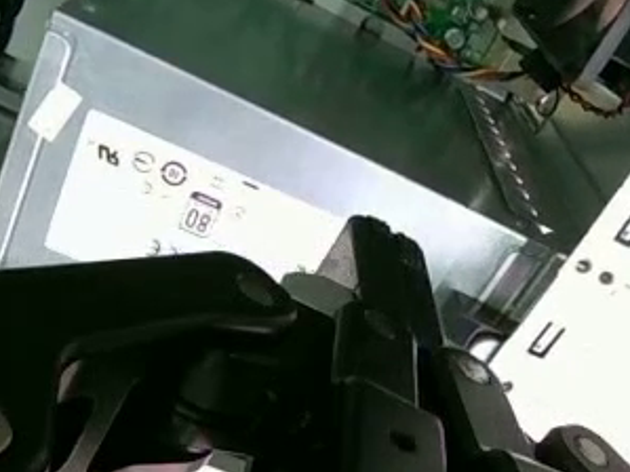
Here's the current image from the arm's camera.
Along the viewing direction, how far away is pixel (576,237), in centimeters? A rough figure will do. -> Approx. 23 centimeters.
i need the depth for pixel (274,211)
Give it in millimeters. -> Approx. 220 millimeters.
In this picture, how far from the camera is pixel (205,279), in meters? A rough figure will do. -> Approx. 0.11 meters.
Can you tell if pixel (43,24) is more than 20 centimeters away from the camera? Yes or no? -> Yes.
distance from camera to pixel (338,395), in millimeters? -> Approx. 98 millimeters.
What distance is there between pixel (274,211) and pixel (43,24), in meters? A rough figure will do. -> Approx. 0.18 meters.
